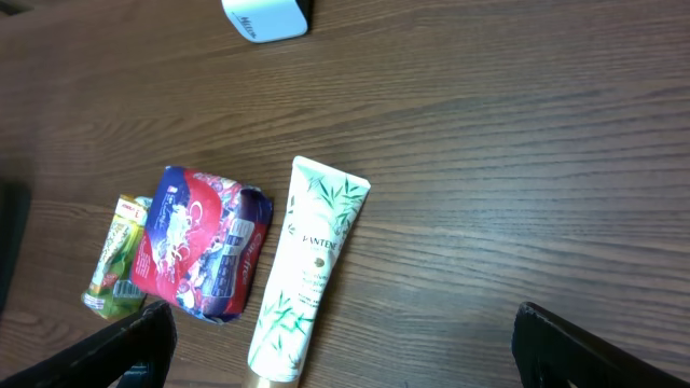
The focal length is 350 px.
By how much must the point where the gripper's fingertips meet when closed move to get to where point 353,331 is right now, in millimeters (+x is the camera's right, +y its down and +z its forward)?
(10, 89, 217)

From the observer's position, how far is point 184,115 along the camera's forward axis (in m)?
0.455

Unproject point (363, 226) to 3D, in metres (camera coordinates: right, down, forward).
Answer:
(0.021, 0.032, 0.329)

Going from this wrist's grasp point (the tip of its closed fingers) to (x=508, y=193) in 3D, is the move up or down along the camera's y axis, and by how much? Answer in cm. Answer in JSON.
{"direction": "up", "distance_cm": 3.4}

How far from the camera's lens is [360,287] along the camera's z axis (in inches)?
12.51

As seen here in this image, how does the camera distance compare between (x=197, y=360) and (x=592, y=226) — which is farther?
(x=197, y=360)

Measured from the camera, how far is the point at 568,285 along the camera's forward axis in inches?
10.16

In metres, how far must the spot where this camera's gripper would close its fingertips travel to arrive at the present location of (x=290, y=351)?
0.212

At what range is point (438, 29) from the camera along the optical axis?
34.4 centimetres

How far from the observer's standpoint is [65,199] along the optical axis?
51.6cm

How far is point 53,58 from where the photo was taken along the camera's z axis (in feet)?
2.029

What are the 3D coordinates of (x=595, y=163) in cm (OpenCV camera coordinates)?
(19.7, -2.3, 26.8)

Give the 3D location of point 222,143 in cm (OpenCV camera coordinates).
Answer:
(-14.3, -5.8, 41.9)

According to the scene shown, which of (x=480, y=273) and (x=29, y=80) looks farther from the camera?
(x=29, y=80)

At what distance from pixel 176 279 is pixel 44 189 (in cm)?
38.9

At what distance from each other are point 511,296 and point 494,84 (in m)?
0.182

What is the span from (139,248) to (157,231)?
3.5cm

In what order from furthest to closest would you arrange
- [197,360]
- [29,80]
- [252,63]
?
[29,80] → [252,63] → [197,360]

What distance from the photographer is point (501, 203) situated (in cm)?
28.8

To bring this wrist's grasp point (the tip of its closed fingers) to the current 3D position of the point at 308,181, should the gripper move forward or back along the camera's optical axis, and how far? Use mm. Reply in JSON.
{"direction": "forward", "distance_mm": 209}

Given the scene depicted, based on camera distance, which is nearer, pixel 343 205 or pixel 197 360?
pixel 343 205

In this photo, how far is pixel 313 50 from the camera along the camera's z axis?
0.398 meters

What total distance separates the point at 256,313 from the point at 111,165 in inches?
12.58

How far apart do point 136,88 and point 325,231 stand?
0.404 metres

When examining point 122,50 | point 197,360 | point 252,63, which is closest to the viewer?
point 197,360

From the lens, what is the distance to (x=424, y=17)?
35.2 centimetres

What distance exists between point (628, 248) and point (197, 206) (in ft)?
1.161
